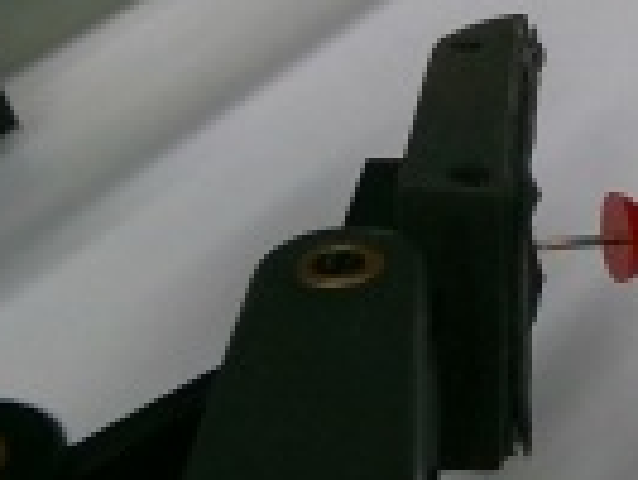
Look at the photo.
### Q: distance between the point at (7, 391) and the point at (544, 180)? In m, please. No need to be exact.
About 0.07 metres.

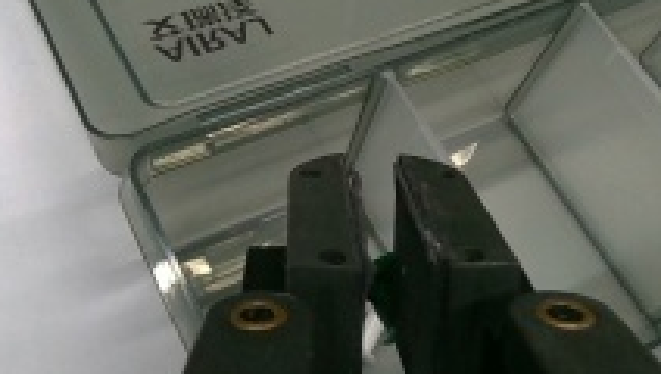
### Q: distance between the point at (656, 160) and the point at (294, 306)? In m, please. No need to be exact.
About 0.10 metres.

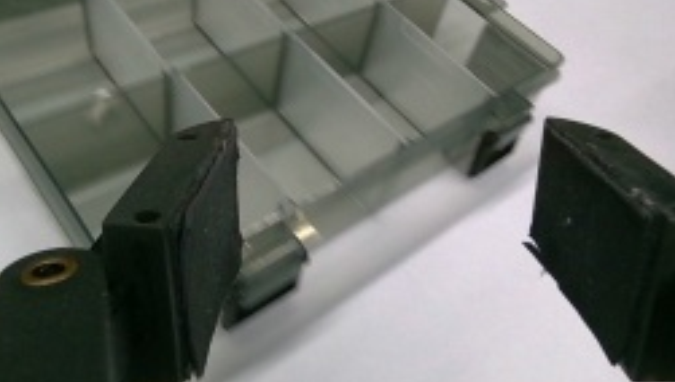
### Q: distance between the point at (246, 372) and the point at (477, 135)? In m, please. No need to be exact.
About 0.12 metres.

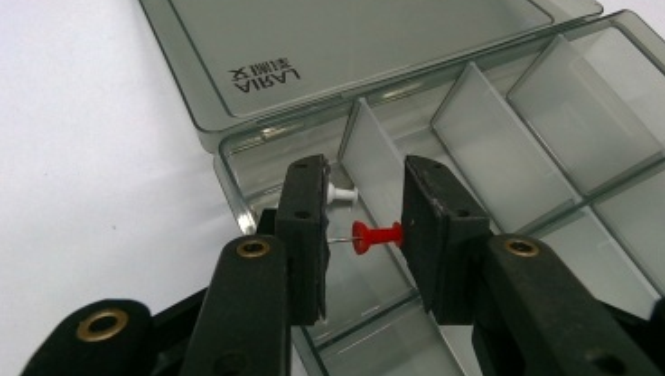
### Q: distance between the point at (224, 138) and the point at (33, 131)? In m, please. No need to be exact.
About 0.09 metres.

